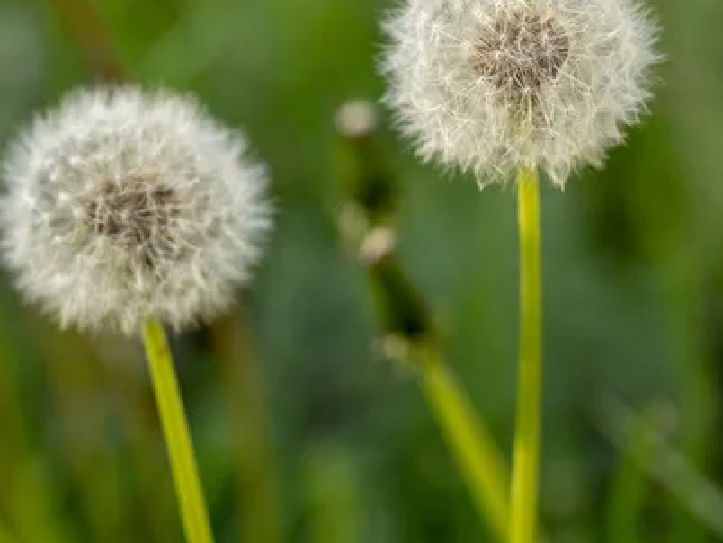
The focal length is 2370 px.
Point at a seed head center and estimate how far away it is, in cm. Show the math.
Position in the image: (520, 51)
Edges: (473, 67), (567, 35)
Apparent size = √((567 - 473)² + (67 - 35)²) = 99 px
Real size ≈ 1.6 cm
Distance = focal length × real size / apparent size = 2370 × 1.6 / 99 = 38.3 cm
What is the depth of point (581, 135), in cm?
37.2
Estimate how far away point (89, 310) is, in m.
0.394
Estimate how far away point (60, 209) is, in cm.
40.6
